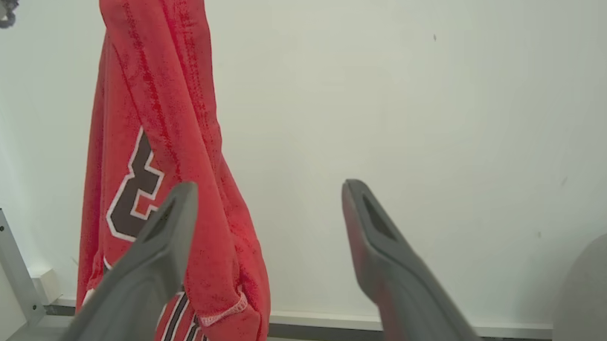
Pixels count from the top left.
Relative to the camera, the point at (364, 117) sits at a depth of 63.0 centimetres.
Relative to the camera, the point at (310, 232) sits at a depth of 71.6 centimetres.
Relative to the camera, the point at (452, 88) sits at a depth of 58.7 centimetres.
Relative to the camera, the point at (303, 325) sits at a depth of 77.0 centimetres.
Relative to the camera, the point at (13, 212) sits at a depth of 85.4 centimetres.
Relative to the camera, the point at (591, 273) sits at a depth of 46.7 centimetres.
